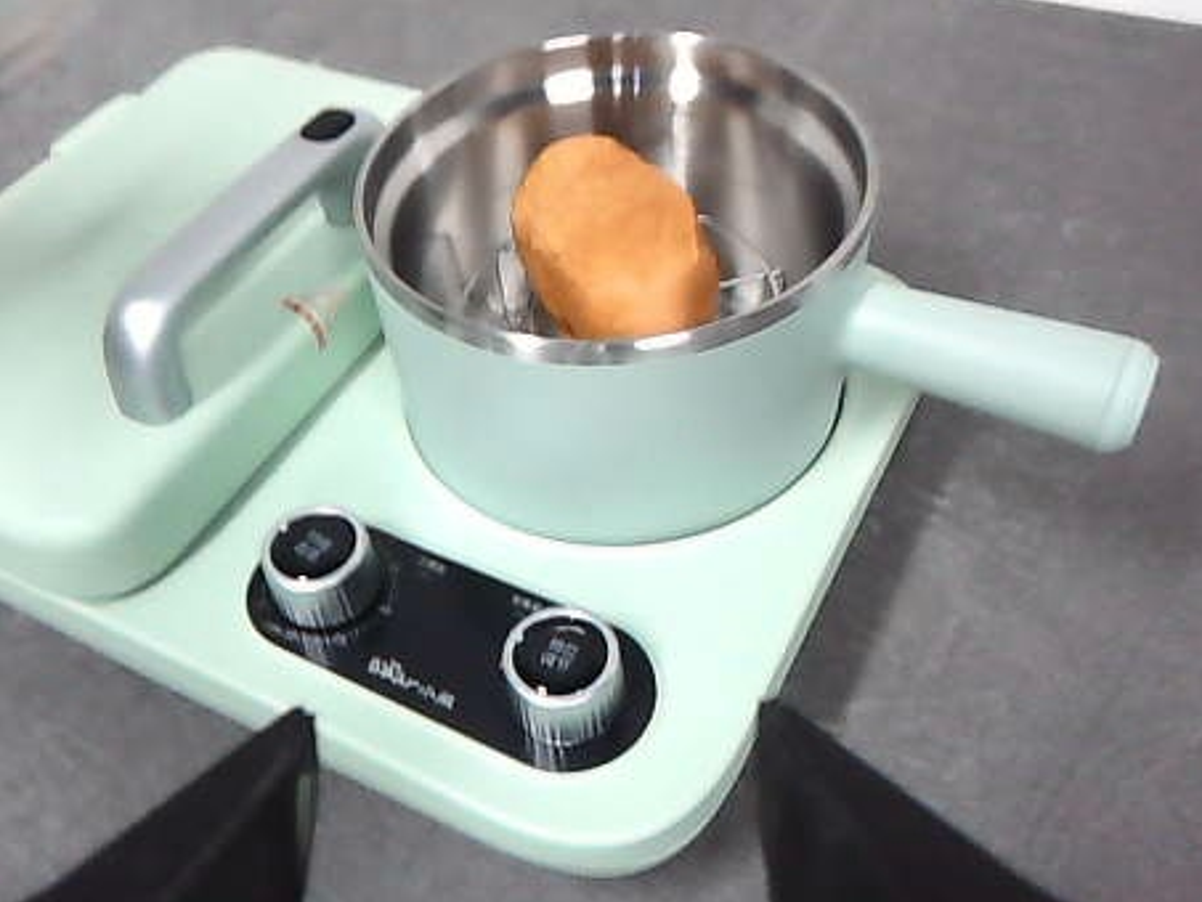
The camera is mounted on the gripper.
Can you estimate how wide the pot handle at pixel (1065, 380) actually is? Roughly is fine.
Roughly 0.03 metres
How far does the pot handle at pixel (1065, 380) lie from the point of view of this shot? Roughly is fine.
Roughly 0.32 metres
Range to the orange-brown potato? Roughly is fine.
Roughly 0.35 metres
